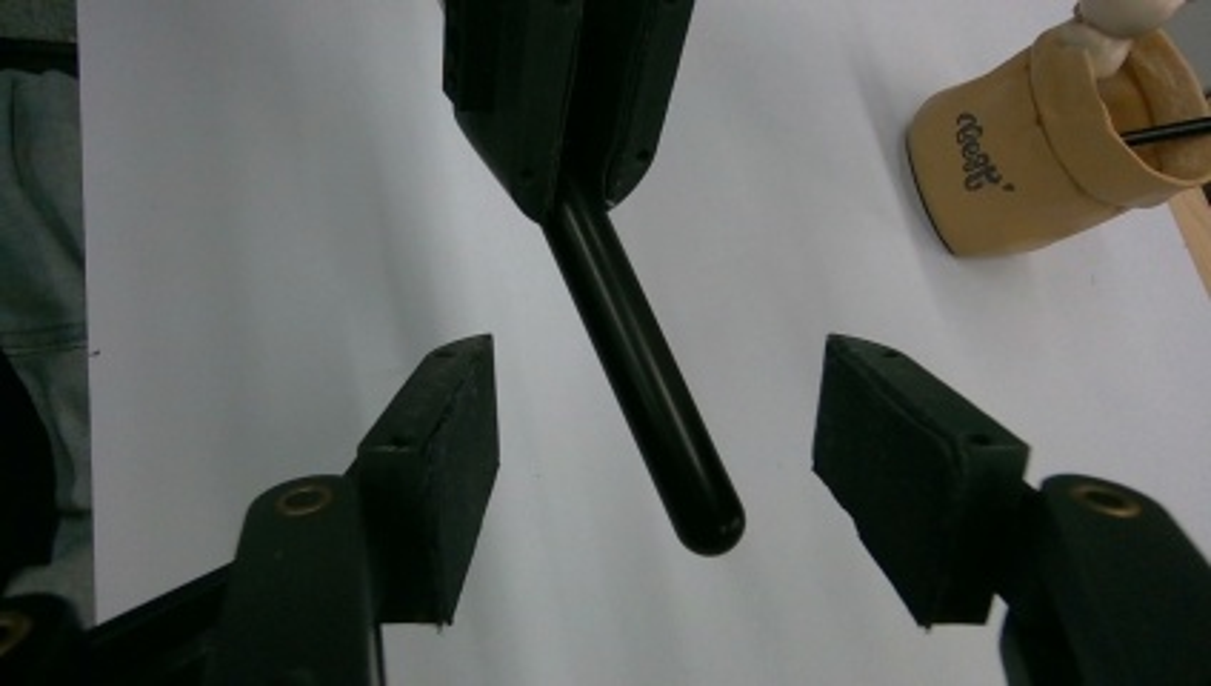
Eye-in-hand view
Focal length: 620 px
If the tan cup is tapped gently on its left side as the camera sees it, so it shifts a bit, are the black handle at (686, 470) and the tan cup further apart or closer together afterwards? further apart
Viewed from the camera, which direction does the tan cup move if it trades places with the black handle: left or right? left
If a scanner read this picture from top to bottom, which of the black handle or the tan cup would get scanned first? the tan cup
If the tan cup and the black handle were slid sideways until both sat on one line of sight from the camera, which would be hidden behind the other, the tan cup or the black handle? the tan cup
